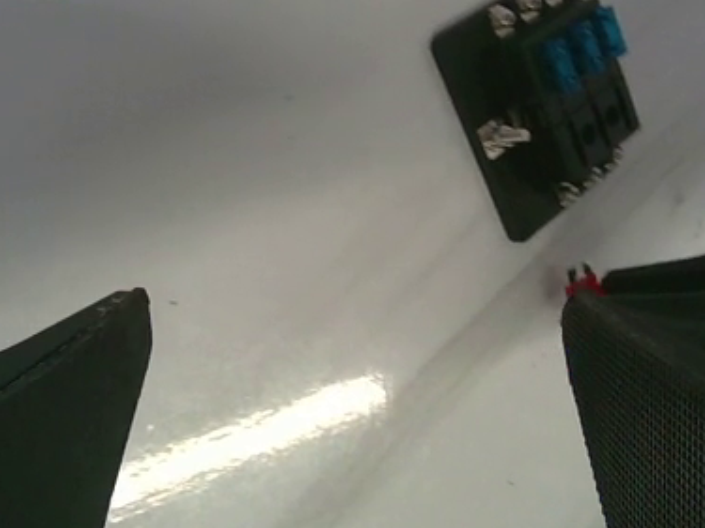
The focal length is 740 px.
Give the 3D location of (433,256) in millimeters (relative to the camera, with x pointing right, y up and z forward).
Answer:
(29, 3, 263)

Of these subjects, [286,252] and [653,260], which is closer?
[286,252]

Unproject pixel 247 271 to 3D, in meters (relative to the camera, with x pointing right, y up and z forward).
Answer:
(-0.032, -0.002, 0.225)

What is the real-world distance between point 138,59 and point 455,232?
0.13 metres

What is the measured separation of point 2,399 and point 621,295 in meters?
0.23

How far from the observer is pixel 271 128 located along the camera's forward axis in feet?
0.74

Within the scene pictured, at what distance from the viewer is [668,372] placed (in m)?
0.10

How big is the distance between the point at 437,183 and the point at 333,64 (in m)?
0.06

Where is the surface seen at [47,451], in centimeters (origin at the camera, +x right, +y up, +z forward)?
(-4.3, -2.6, 10.5)

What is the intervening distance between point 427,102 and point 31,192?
0.13 m

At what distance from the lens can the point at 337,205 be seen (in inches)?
9.43

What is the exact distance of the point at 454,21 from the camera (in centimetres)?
25.7

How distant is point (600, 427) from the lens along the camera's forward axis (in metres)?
0.13

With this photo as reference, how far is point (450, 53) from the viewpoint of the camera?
0.25m

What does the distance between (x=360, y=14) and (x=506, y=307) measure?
123 mm

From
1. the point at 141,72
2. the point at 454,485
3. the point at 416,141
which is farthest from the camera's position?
the point at 454,485

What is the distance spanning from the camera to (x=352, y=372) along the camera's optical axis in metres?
0.25

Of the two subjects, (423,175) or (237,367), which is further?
(423,175)

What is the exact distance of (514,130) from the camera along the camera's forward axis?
26.4cm

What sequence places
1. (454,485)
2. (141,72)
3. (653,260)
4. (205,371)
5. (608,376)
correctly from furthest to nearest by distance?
(653,260) → (454,485) → (205,371) → (141,72) → (608,376)

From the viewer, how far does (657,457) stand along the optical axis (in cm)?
10.3

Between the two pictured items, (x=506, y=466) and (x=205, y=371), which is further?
(x=506, y=466)

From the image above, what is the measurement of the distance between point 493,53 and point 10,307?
0.589 ft
